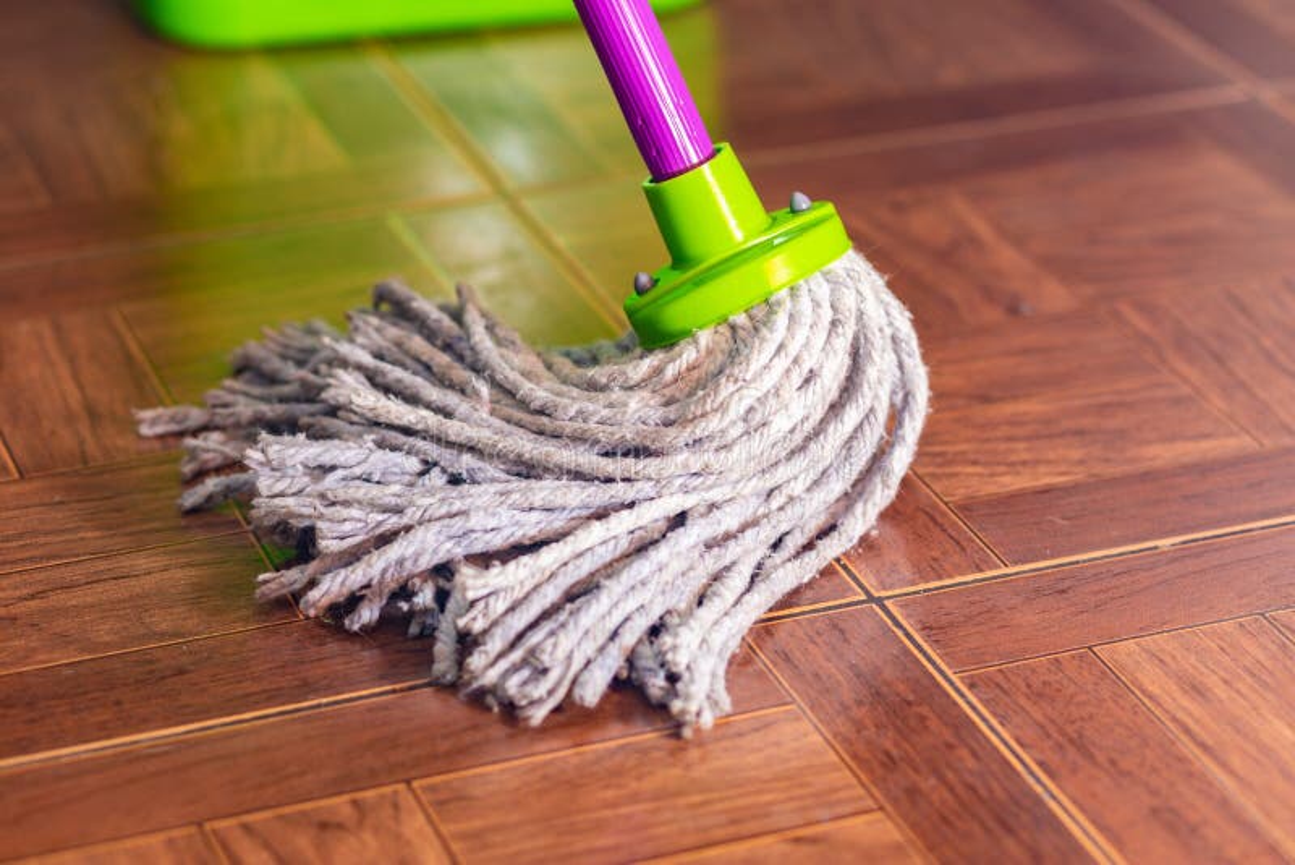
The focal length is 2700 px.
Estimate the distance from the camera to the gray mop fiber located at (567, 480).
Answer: approx. 94.6 cm
